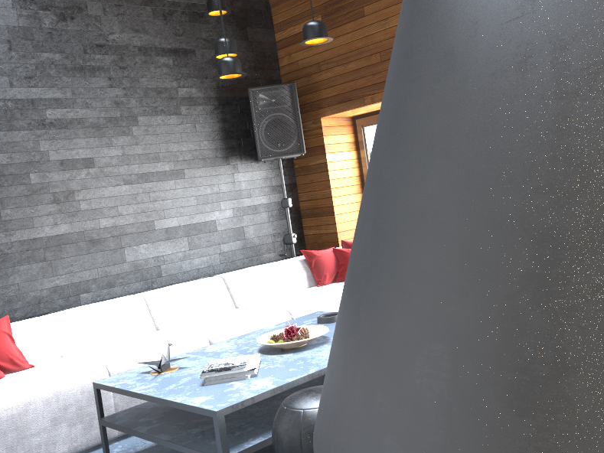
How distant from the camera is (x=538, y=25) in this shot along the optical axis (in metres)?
0.53

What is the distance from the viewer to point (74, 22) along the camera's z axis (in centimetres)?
563

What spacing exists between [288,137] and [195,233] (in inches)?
48.8

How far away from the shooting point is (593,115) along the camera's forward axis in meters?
0.48

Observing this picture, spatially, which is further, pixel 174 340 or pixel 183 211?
pixel 183 211

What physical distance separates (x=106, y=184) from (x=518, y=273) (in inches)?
219

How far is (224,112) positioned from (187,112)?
412 millimetres

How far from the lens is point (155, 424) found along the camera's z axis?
132 inches

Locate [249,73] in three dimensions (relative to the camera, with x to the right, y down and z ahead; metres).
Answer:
(-0.52, -1.54, 6.80)

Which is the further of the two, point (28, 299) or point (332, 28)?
point (332, 28)

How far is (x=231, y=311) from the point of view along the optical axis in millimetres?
5125

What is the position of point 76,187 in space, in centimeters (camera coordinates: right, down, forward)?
(-182, -32, 557)

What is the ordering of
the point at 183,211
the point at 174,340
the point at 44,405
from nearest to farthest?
the point at 44,405, the point at 174,340, the point at 183,211

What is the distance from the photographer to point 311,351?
350cm

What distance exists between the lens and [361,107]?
6.31 m

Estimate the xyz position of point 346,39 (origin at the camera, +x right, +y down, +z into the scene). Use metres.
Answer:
(0.42, -1.76, 6.32)

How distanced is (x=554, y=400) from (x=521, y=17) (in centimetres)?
30

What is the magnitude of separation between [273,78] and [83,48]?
2024mm

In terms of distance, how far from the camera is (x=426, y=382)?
561 mm

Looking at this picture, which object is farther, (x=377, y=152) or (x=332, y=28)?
(x=332, y=28)

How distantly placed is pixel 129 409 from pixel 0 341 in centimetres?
100

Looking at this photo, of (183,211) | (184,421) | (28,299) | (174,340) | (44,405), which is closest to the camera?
(184,421)

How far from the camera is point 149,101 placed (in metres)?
6.05
